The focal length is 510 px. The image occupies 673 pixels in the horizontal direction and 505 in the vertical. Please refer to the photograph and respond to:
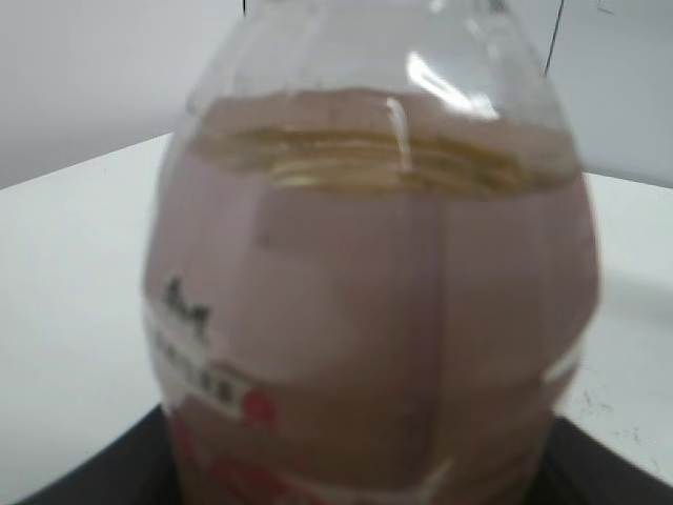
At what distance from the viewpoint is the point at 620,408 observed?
21.1cm

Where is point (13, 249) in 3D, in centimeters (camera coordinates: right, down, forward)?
(-18.5, 0.7, 29.6)

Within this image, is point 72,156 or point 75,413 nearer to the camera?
point 75,413

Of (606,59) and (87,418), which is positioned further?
(606,59)

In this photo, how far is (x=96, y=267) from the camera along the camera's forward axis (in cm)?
29.6

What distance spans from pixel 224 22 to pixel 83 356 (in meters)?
0.47

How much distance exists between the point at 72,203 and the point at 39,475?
8.45 inches

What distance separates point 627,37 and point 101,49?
1.564 feet

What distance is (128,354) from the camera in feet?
0.79

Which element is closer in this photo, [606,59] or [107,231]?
[107,231]

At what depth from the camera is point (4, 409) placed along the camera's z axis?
202 mm

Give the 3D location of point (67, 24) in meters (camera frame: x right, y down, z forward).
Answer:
(-0.239, -0.188, 0.459)

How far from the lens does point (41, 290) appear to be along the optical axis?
0.882 feet

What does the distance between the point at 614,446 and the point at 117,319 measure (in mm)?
226

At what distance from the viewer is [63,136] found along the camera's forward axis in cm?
49.0

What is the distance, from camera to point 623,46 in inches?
18.02

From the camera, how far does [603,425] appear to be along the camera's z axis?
20.0cm

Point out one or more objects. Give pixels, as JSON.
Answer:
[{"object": "bottle", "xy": [368, 305]}]
